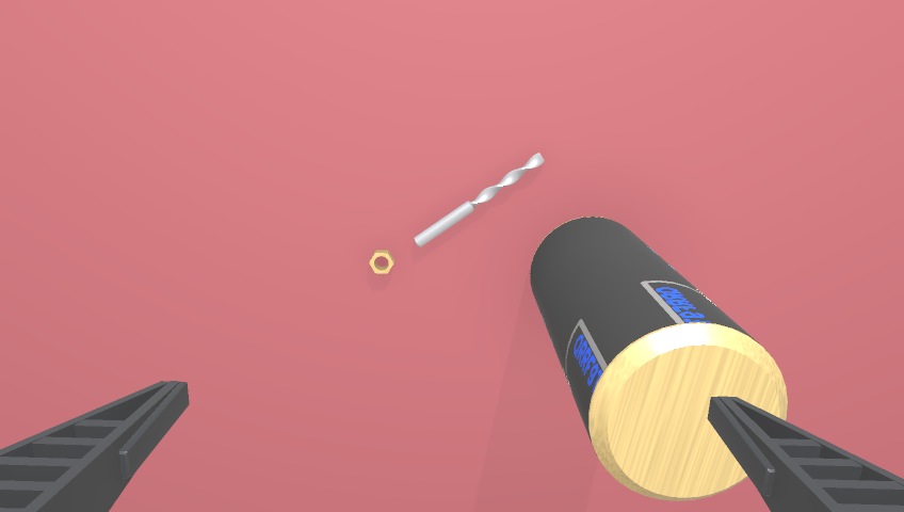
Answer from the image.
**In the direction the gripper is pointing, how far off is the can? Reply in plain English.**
Approximately 4.9 centimeters.

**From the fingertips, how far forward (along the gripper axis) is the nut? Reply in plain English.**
17.8 centimeters.

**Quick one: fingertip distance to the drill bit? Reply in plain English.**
My estimate: 17.8 centimeters.

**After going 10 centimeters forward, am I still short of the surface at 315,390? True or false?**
true

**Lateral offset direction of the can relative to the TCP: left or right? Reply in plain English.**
Easy: right.

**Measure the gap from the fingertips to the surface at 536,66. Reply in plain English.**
19.4 centimeters away.

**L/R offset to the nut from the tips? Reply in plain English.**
Estimate: 3.4 centimeters left.

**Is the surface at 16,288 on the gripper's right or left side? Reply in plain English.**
Going by the photo, left.

